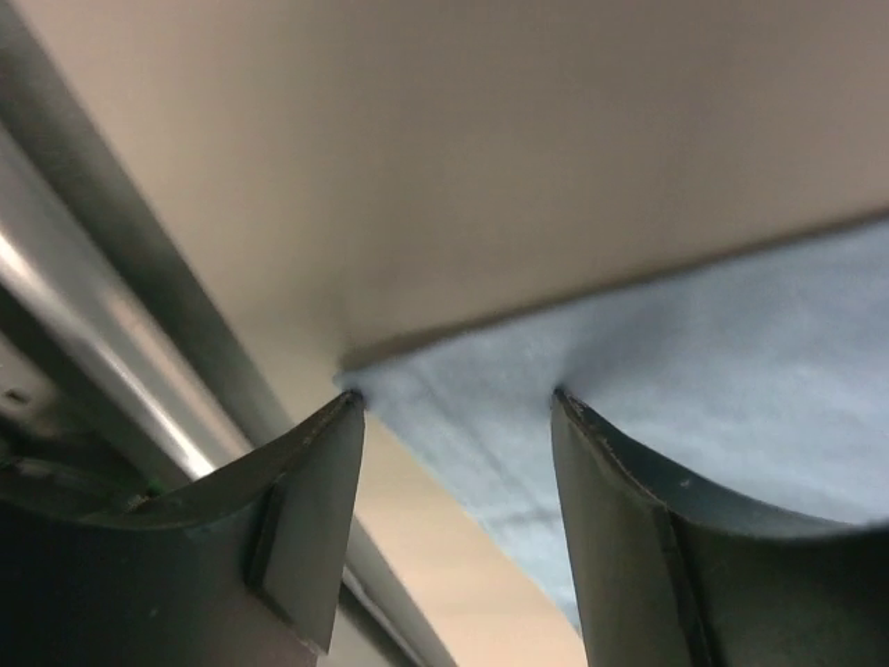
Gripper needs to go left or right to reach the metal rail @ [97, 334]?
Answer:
Pretty sure it's left.
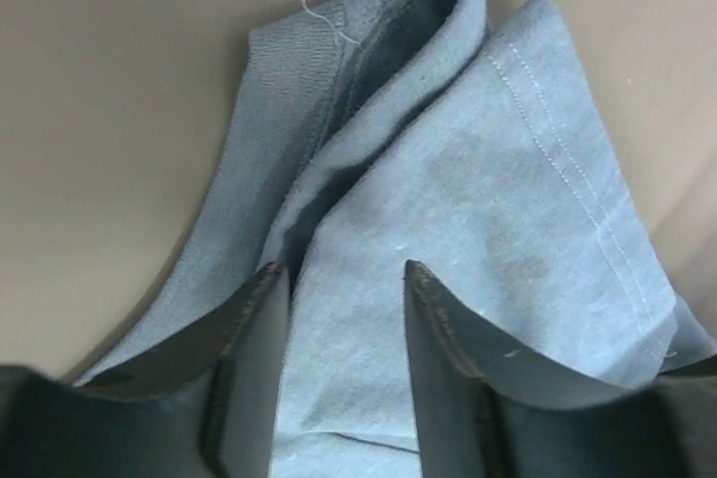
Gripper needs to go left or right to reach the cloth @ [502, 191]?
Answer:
Pretty sure it's right.
